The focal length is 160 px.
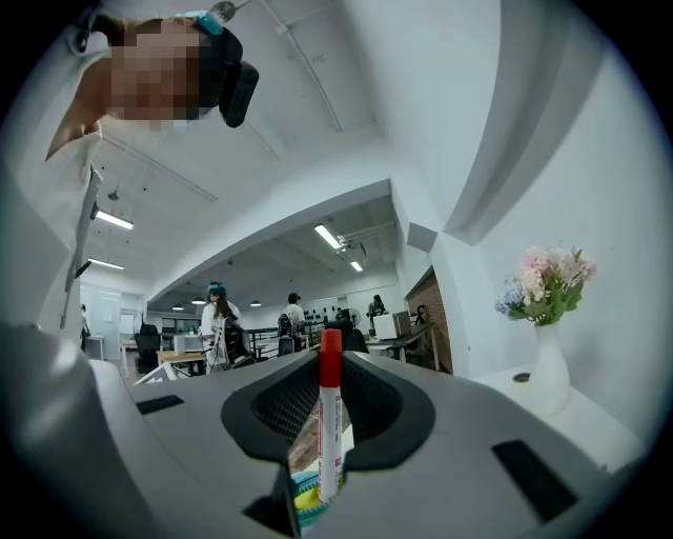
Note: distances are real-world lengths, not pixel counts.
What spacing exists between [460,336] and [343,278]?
3.929m

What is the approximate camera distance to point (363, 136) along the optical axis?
1.429 metres

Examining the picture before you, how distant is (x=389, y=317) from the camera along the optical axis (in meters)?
1.591

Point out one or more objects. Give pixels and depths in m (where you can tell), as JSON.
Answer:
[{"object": "pen", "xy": [330, 421], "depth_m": 0.089}, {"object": "pouch", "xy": [306, 503]}]

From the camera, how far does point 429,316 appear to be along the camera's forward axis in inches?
101.19

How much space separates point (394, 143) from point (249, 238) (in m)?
1.897

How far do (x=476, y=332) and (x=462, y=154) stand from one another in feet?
2.980

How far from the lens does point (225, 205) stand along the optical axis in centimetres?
223.7

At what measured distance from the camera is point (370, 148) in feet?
4.453

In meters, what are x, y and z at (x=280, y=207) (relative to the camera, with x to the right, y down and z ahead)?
(-0.596, -0.740, 1.648)

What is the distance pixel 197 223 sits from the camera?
2.593m

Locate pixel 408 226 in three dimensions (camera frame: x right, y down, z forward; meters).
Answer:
(0.563, -0.353, 1.095)

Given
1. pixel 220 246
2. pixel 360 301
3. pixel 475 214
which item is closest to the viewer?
pixel 475 214

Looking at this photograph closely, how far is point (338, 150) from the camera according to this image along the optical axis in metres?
1.509

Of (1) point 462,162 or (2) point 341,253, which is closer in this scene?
(1) point 462,162

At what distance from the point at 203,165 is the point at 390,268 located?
477.7cm

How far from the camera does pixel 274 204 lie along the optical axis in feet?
5.580

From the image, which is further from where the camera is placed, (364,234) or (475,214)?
(364,234)
